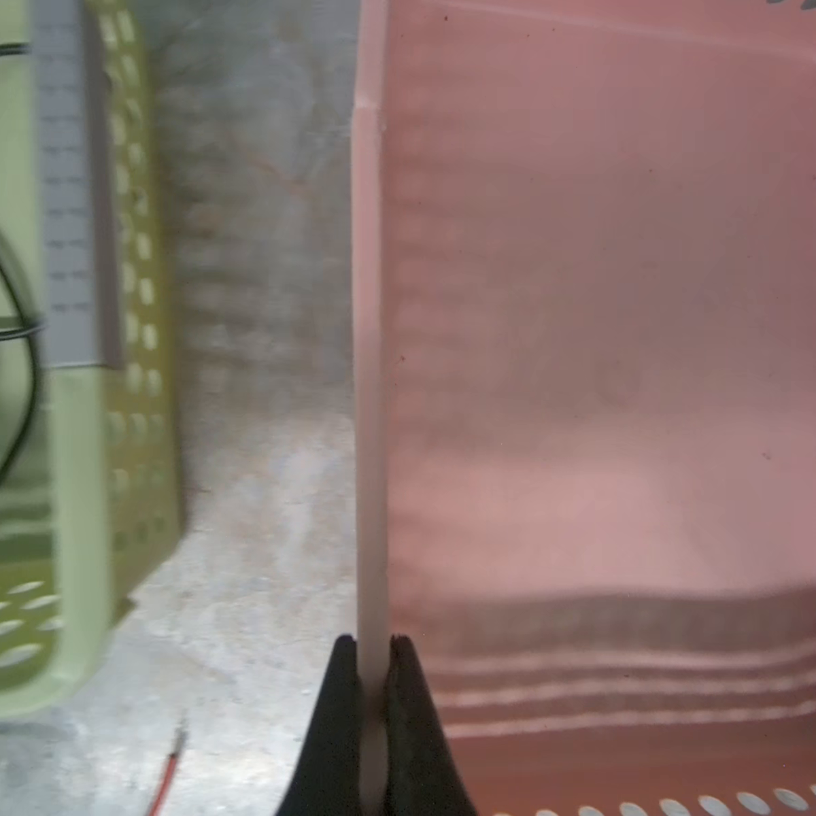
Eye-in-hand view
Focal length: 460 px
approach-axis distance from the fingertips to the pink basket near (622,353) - 10.7cm
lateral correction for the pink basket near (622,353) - 9.8cm to the right
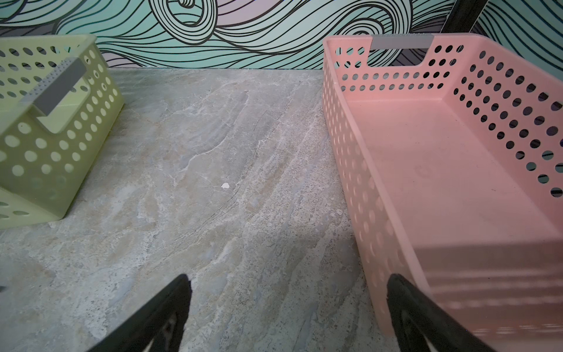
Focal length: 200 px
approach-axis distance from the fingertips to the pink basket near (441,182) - 12.8cm
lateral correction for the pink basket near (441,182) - 16.8cm to the right
